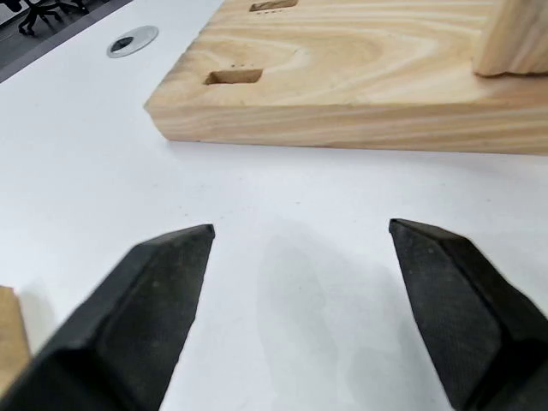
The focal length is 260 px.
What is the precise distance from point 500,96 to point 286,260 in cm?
12.2

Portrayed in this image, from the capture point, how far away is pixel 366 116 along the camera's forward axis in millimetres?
136

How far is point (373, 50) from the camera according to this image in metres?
0.151

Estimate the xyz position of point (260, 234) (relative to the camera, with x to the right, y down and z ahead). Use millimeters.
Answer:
(-12, 8, 134)

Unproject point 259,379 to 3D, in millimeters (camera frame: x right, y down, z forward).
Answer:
(-9, 62, 100)

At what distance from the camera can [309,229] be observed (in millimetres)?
129

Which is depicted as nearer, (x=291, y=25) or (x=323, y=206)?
(x=323, y=206)

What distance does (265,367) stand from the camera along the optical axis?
101mm

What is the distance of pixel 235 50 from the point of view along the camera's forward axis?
0.184 meters

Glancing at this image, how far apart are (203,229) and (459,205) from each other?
0.379ft

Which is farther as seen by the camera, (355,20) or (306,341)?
(355,20)

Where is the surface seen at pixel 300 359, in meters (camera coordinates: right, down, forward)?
(0.007, 0.055, 0.101)

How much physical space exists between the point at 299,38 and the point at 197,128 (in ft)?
0.301

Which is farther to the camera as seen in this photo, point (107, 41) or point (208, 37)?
point (107, 41)

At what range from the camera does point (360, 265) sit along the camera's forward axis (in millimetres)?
116

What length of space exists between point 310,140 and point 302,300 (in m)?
0.095

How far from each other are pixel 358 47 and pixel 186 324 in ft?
0.562

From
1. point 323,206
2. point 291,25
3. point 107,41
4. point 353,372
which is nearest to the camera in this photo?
point 353,372

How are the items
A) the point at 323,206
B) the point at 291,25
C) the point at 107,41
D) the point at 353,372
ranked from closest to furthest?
the point at 353,372, the point at 323,206, the point at 291,25, the point at 107,41

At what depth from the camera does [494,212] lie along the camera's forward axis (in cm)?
11.7

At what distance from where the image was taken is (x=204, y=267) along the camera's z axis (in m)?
0.091

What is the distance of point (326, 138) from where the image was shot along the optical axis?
15.4 centimetres

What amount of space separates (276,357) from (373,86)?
5.43 inches
